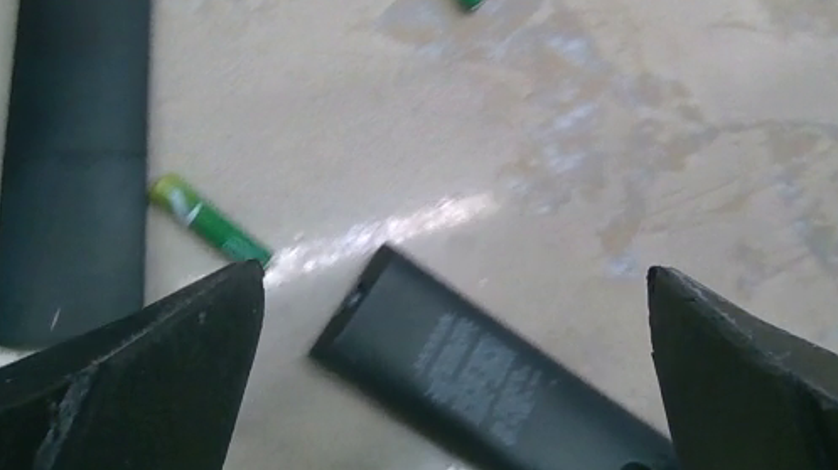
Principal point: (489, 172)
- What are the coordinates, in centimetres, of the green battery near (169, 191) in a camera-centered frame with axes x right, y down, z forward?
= (-10.1, 0.6, 20.6)
